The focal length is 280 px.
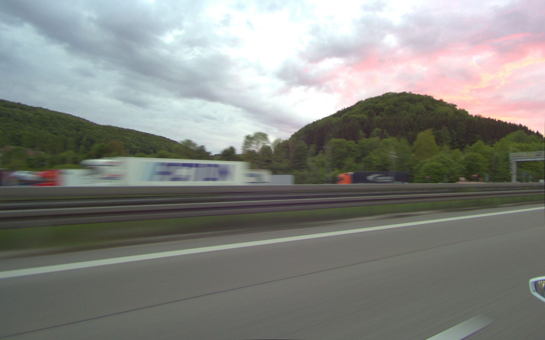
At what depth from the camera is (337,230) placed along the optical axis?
7.37 meters

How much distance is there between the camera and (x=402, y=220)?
29.7ft

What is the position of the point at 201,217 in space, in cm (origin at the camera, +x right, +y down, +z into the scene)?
(-188, 113, 721)

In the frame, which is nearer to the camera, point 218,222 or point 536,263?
point 536,263

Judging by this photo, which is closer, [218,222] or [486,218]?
[218,222]

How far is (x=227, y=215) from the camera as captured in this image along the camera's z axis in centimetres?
779

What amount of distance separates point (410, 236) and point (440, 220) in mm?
3214

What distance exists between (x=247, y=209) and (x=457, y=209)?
9910 millimetres

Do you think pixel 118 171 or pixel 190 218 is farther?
pixel 118 171

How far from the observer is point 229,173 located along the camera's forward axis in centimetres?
3372

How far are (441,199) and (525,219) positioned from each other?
2748 mm

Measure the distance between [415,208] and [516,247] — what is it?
6.58 m

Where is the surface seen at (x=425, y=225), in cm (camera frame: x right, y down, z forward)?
(446, 151, 828)

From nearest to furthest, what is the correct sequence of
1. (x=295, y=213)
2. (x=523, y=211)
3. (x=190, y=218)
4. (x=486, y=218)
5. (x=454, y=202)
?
(x=190, y=218), (x=295, y=213), (x=486, y=218), (x=523, y=211), (x=454, y=202)

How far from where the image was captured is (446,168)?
78839 millimetres

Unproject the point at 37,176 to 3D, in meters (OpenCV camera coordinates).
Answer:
(-38.36, 0.72, 45.11)

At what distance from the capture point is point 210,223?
23.7 ft

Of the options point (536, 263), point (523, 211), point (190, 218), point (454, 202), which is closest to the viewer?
point (536, 263)

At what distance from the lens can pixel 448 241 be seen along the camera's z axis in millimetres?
6224

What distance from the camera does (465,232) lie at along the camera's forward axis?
7.36 m

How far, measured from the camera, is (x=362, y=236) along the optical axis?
665cm

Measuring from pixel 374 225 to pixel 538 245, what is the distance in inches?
137

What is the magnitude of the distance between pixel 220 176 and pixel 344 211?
24.6 m
